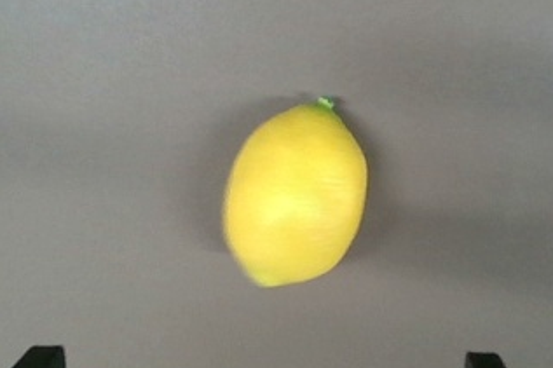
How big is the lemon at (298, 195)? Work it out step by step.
Physical span: about 7.7 cm
Opposite edges: (225, 242), (364, 154)
Apparent span = sqrt((364 - 225)^2 + (242 - 154)^2) = 165 px
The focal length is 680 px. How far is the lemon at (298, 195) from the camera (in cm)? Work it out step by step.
Depth = focal length * physical span / apparent span = 680 * 7.7 / 165 = 31.7 cm
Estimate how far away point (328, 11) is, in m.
0.330
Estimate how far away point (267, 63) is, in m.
0.335
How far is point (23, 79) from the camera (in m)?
0.338
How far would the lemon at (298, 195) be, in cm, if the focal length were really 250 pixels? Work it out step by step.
Depth = focal length * physical span / apparent span = 250 * 7.7 / 165 = 11.7 cm
